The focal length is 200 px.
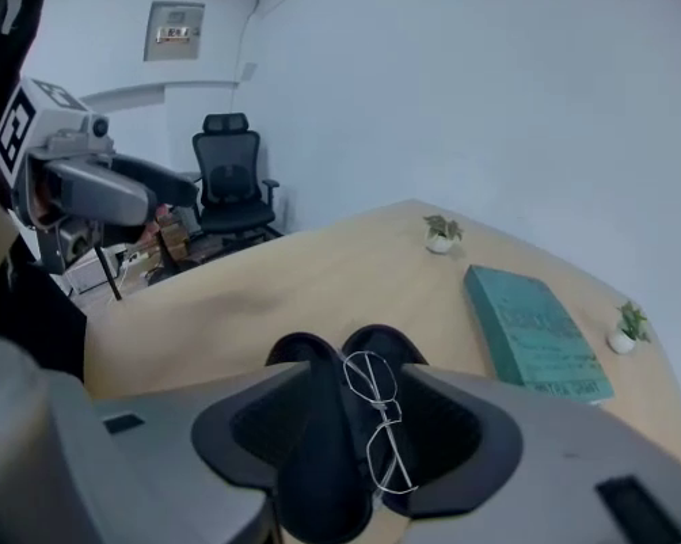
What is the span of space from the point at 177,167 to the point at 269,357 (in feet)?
7.594

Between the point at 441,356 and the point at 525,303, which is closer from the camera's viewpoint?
the point at 441,356

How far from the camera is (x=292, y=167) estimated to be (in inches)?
57.13

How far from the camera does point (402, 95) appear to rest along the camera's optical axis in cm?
70.5

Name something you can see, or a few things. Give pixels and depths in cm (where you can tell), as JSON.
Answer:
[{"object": "glasses", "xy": [387, 415]}, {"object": "case", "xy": [327, 349], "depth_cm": 19.7}]

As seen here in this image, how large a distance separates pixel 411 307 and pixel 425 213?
48.9 cm

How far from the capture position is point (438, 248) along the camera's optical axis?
40.3cm

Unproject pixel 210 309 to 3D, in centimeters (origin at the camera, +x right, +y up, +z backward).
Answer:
(-17.3, -5.2, -24.9)

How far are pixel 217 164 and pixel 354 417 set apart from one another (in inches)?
73.52

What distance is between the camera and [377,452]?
0.414 ft

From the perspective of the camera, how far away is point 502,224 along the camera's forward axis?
645mm

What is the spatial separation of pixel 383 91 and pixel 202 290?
1074 millimetres

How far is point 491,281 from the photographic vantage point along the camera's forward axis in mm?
285

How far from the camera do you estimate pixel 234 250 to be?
1.659 m

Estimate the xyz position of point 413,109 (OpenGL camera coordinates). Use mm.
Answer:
(306, 706, -702)

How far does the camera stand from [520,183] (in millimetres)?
545

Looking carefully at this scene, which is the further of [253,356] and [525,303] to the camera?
[525,303]

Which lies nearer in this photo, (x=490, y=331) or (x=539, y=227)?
(x=490, y=331)
